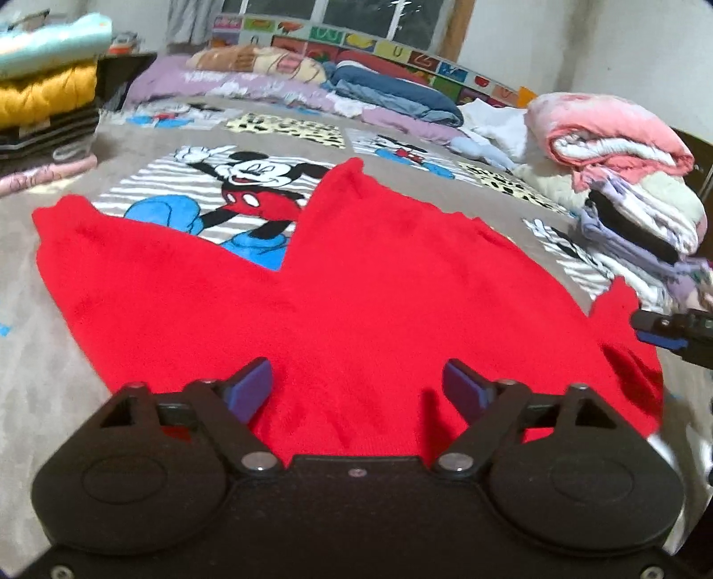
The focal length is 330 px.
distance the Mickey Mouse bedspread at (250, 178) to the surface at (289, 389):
0.294 m
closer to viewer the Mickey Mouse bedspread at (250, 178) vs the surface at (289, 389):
the surface at (289, 389)
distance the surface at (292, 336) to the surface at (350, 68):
1.261 m
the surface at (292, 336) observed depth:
0.173 m
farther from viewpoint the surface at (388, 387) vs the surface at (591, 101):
the surface at (591, 101)
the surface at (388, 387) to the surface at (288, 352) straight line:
0.054 m
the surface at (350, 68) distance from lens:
1.084 m
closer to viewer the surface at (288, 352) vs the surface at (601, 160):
the surface at (288, 352)
